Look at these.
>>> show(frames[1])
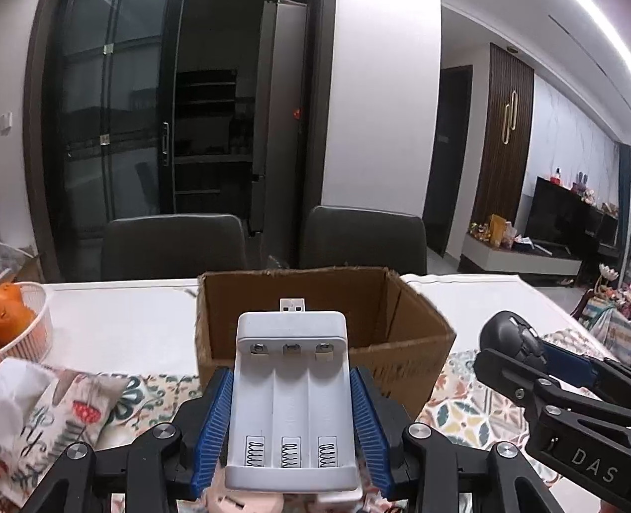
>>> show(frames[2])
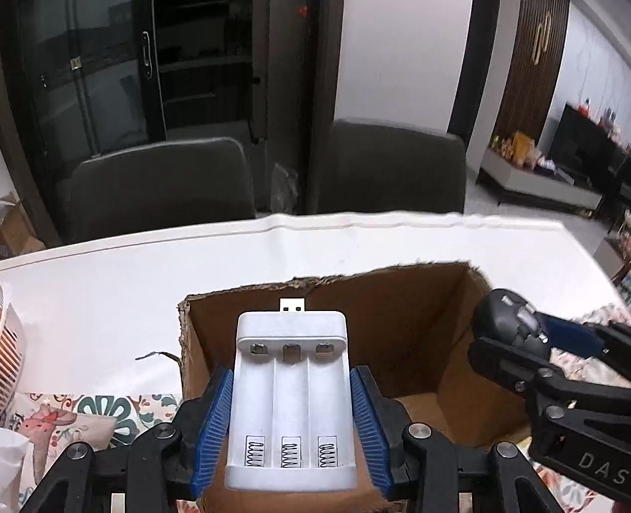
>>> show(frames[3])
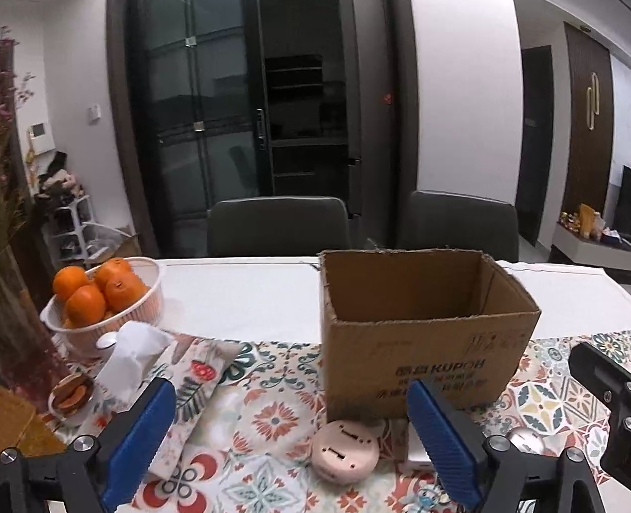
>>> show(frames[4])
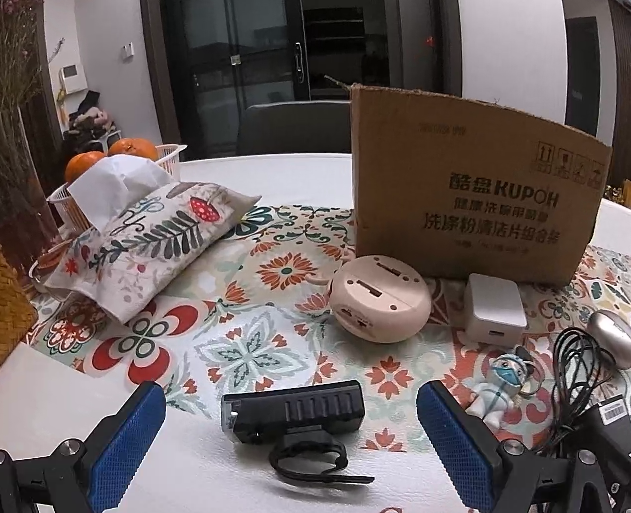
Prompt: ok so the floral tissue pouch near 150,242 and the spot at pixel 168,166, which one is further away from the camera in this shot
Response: The spot at pixel 168,166.

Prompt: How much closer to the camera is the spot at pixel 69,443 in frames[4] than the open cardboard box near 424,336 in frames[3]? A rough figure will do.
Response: 0.2 m.

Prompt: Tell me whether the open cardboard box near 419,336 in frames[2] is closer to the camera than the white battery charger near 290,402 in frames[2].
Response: Nope.

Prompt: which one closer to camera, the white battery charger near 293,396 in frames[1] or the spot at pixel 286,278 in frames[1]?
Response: The white battery charger near 293,396 in frames[1].

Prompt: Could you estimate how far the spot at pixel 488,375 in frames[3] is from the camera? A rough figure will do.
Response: 0.3 m.

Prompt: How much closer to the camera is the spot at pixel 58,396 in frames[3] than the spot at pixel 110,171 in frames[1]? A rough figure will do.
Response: 1.0 m.

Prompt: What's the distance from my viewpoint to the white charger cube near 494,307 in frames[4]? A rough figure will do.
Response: 0.2 m.

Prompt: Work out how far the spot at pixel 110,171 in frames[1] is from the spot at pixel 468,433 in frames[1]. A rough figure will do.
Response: 1.7 m.

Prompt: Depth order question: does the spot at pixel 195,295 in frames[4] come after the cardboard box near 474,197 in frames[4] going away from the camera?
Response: Yep.

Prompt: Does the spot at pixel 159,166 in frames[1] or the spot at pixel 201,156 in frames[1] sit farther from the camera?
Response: The spot at pixel 201,156 in frames[1].

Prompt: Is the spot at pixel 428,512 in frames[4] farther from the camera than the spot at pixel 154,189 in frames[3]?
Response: Nope.

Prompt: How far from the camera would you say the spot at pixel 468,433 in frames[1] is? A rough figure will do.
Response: 0.3 m.

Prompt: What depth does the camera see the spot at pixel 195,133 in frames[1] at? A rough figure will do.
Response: 2.9 m.

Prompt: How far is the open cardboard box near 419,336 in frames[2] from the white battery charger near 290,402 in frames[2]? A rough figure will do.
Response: 0.2 m.

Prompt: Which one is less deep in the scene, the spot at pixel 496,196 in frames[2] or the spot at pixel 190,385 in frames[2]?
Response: The spot at pixel 190,385 in frames[2].

